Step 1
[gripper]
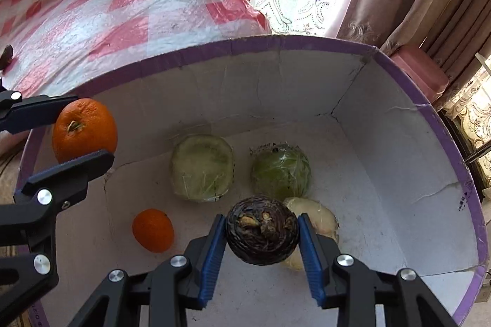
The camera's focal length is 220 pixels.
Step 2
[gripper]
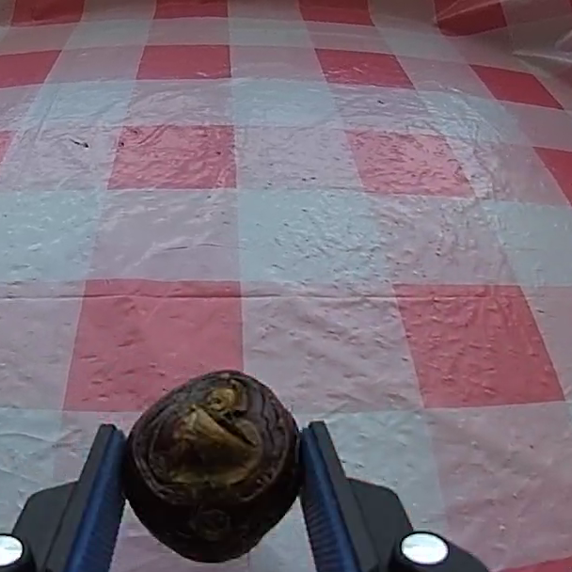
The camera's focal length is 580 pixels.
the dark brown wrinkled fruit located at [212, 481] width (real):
3.7 cm
